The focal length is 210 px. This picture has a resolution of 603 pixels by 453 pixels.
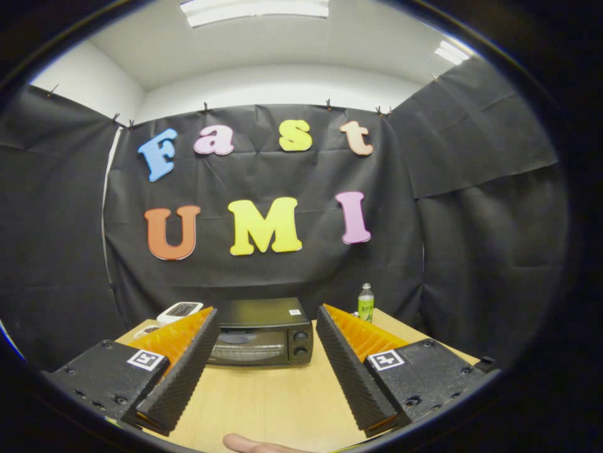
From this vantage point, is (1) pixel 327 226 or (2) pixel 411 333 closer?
(2) pixel 411 333

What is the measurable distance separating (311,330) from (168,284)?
776 millimetres

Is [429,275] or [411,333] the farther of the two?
[429,275]

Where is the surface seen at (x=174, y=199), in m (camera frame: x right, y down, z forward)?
(-0.661, -0.171, 0.933)

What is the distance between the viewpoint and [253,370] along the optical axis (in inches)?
17.47

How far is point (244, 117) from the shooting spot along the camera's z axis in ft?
3.63

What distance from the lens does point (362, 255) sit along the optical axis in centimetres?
103.9

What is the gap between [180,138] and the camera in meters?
1.01

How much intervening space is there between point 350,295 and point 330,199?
0.58 meters

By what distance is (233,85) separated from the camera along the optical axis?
1237 millimetres

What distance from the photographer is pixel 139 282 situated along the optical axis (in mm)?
775

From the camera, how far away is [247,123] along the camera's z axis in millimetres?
1101

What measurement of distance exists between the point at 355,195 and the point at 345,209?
113 mm

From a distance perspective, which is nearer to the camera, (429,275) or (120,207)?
(120,207)

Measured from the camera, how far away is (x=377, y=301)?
1.01 m

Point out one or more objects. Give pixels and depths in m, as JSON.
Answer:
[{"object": "toaster oven", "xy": [261, 332], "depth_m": 0.438}, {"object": "small bottle", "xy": [365, 302], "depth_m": 0.691}]

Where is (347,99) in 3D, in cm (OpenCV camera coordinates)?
(41.2, -116.9, 132.5)

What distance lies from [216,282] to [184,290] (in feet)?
0.56
